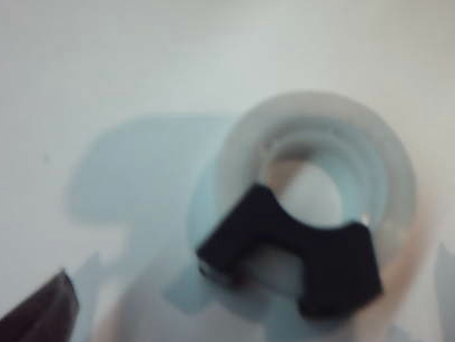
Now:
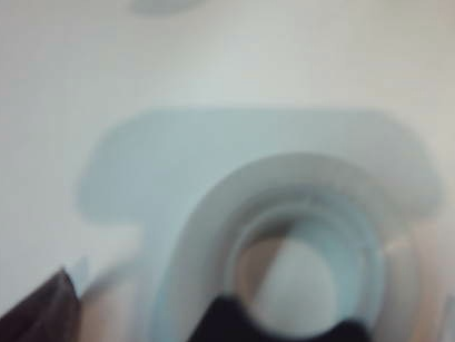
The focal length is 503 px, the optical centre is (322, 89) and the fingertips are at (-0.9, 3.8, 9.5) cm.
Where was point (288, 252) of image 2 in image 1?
[306, 173]
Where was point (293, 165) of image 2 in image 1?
[322, 102]
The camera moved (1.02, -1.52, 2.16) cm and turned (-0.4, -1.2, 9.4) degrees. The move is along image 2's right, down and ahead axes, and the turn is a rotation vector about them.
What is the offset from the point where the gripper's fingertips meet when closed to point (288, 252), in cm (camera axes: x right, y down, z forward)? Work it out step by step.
In image 1: (306, 173)
Lens distortion: small
With the camera's turn undone = (306, 173) rotated by (0.4, 1.2, -9.4) degrees = (330, 170)
Parallax in y = 170 − 252 = -82 px
Pixels from centre = 170 − 89 = 81 px
Depth = (focal length × move down − pixels from centre × move ahead) / parallax = (503 × (-1.52) − 81 × 2.16) / (-82) = (-764.56 − 174.96) / (-82) = -939.52 / (-82) = 11.5 cm
Right of the camera = (x − centre x) × depth / focal length = (288 − 322) × 11.5 / 503 = -0.8 cm
Down from the camera = (y − centre y) × depth / focal length = (252 − 89) × 11.5 / 503 = 3.7 cm
From the fingertips = (right, down, depth) − fingertips = (-0.8, 3.7, 11.5) − (-0.9, 3.8, 9.5) = (0.1, -0.1, 2.0) cm
Would closing now pinch that exact spot? no
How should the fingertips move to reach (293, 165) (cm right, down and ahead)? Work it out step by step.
In image 1: (322, 102)
Lens distortion: small
With the camera's turn undone = (322, 102) rotated by (0.4, 1.2, -9.4) degrees = (334, 97)
Parallax in y = 97 − 165 = -68 px
Pixels from centre = 97 − 89 = 8 px
Depth = (focal length × move down − pixels from centre × move ahead) / parallax = (503 × (-1.52) − 8 × 2.16) / (-68) = (-764.56 − 17.28) / (-68) = -781.84 / (-68) = 11.5 cm
Right of the camera = (x − centre x) × depth / focal length = (293 − 322) × 11.5 / 503 = -0.7 cm
Down from the camera = (y − centre y) × depth / focal length = (165 − 89) × 11.5 / 503 = 1.7 cm
From the fingertips = (right, down, depth) − fingertips = (-0.7, 1.7, 11.5) − (-0.9, 3.8, 9.5) = (0.2, -2.1, 2.0) cm
Would closing now pinch that exact spot? no
